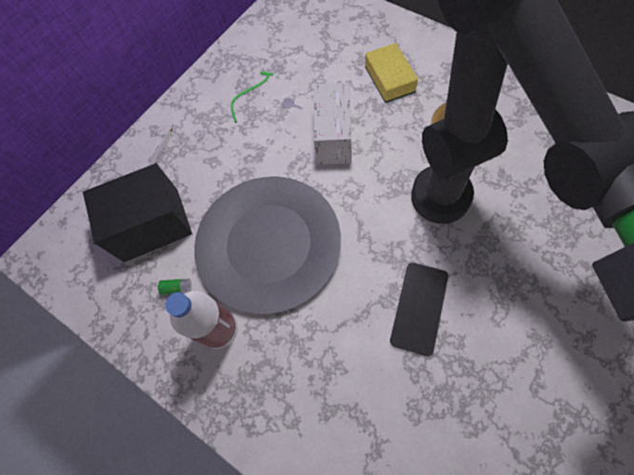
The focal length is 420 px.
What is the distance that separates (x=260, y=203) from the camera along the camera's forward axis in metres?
0.790

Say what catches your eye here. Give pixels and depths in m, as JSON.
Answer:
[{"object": "box", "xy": [332, 123], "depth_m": 0.756}, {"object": "bottle", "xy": [201, 319], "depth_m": 0.571}, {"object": "battery", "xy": [174, 286], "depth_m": 0.720}, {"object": "plate", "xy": [267, 245], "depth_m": 0.758}]

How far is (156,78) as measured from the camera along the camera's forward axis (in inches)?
40.39

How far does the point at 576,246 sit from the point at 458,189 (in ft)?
0.784

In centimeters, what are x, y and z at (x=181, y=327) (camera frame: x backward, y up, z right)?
(-56.9, -12.2, -18.2)

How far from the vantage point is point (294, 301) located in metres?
0.704

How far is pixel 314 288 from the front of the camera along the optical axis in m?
0.709

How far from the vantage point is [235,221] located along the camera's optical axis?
0.781 metres

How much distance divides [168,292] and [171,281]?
20 mm

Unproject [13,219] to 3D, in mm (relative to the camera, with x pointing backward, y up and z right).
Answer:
(-906, 39, -644)

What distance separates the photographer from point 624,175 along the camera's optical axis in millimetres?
422

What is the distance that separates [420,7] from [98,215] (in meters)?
0.797

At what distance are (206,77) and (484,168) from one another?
620 millimetres

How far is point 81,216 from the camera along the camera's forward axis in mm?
817

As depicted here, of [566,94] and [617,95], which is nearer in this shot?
[566,94]

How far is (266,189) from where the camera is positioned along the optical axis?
79.4 centimetres

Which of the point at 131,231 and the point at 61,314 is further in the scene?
the point at 61,314

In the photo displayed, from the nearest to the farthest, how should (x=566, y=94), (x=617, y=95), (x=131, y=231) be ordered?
(x=566, y=94)
(x=131, y=231)
(x=617, y=95)
